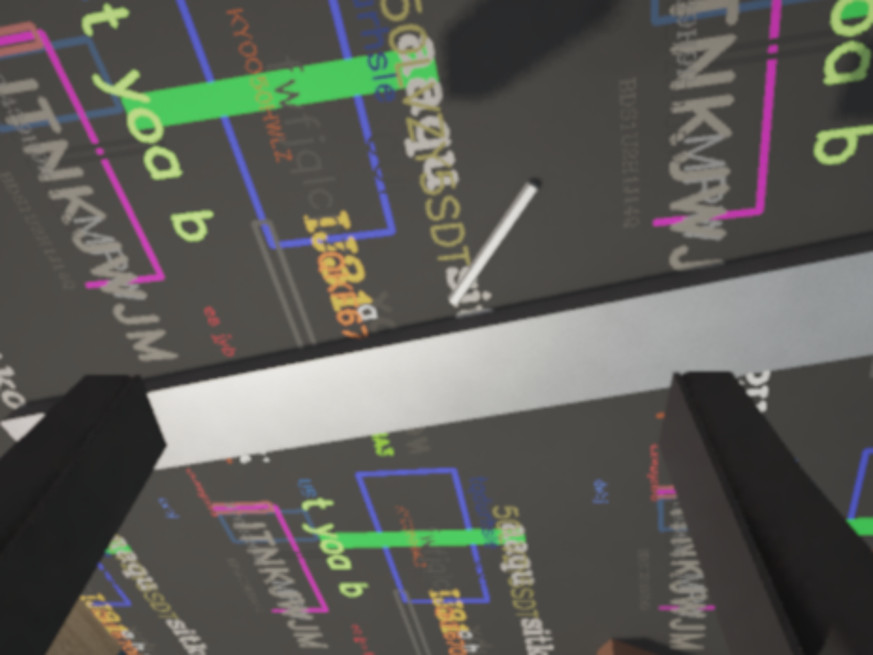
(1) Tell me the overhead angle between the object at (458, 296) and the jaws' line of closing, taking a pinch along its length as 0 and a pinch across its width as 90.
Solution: 59 degrees.
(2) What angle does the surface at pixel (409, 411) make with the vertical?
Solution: 90 degrees.
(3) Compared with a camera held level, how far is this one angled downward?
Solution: 55 degrees.
